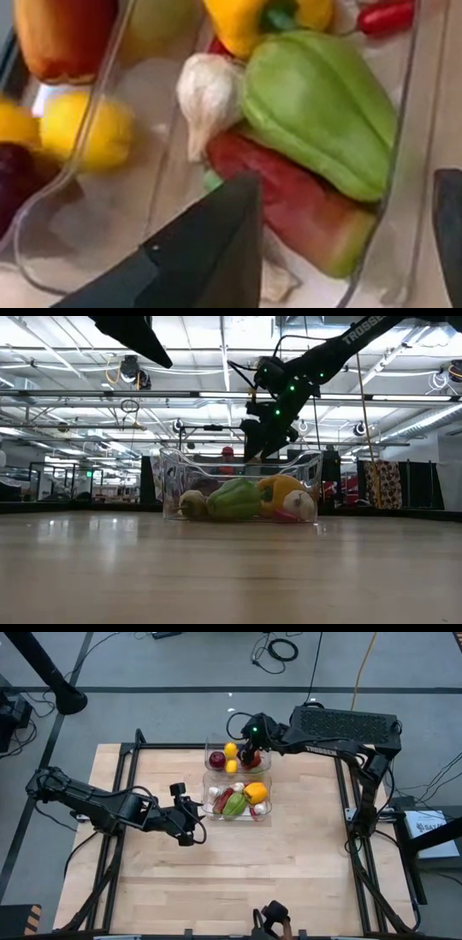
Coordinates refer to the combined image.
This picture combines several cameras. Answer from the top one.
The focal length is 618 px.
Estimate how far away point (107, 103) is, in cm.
39.0
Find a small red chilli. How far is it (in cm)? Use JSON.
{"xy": [386, 18], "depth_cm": 36.7}
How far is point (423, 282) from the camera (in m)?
0.307
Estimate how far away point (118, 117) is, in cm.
39.8
